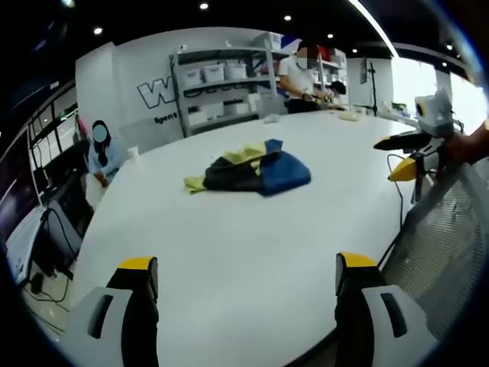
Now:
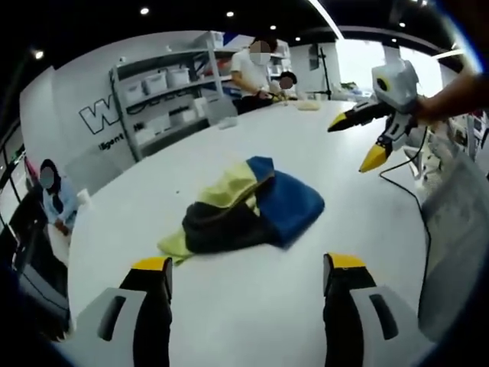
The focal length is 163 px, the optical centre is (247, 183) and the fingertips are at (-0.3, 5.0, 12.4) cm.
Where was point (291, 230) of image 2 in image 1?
[275, 187]
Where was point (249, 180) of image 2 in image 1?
[260, 152]
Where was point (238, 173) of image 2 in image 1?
[254, 146]
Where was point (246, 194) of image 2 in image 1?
[253, 158]
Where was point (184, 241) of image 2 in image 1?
[202, 181]
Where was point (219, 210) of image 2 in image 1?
[232, 164]
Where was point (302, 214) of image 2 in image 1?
[287, 179]
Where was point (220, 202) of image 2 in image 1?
[234, 159]
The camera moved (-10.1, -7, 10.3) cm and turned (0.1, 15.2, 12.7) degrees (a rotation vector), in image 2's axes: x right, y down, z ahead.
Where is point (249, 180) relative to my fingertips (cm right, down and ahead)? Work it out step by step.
In image 1: (260, 152)
Lens distortion: small
Corrected for the turn = (260, 152) rotated by (-0.1, -15.2, -12.7) degrees = (209, 154)
Shift in x = 209 − 249 = -40 px
Pixels from centre = 209 − 247 = -38 px
Depth = (focal length × move right − pixels from centre × move ahead) / shift = (163 × (-10.1) − (-38) × 10.3) / (-40) = (-1646.3 − (-391.4)) / (-40) = -1254.9 / (-40) = 31.4 cm
Right of the camera = (x − centre x) × depth / focal length = (249 − 247) × 31.4 / 163 = 0.4 cm
Down from the camera = (y − centre y) × depth / focal length = (180 − 183) × 31.4 / 163 = -0.6 cm
From the fingertips = (right, down, depth) − fingertips = (0.4, -0.6, 31.4) − (-0.3, 5.0, 12.4) = (0.7, -5.6, 19.0) cm
Would the fingertips close on that exact spot? no
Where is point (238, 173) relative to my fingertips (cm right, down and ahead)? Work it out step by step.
In image 1: (254, 146)
Lens distortion: small
Corrected for the turn = (254, 146) rotated by (-0.1, -15.2, -12.7) degrees = (202, 149)
Shift in x = 202 − 238 = -36 px
Pixels from centre = 202 − 247 = -45 px
Depth = (focal length × move right − pixels from centre × move ahead) / shift = (163 × (-10.1) − (-45) × 10.3) / (-36) = (-1646.3 − (-463.5)) / (-36) = -1182.8 / (-36) = 32.9 cm
Right of the camera ≈ -2.0 cm
Down from the camera ≈ -1.9 cm
From the fingertips = (right, down, depth) − fingertips = (-2.0, -1.9, 32.9) − (-0.3, 5.0, 12.4) = (-1.7, -6.9, 20.5) cm
Would the fingertips close on that exact spot? no
